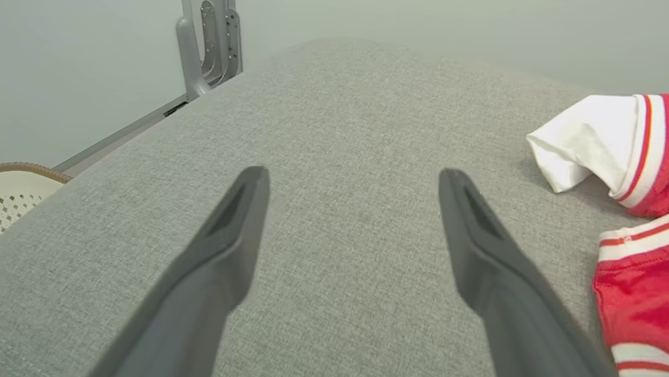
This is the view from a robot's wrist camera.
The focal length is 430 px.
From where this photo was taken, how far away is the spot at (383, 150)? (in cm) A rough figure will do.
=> 32
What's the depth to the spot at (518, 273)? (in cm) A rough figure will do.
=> 8
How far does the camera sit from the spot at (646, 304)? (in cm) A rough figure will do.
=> 21
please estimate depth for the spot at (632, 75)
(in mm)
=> 690
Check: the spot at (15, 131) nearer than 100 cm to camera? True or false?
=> True.
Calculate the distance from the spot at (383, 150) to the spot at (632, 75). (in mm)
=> 614
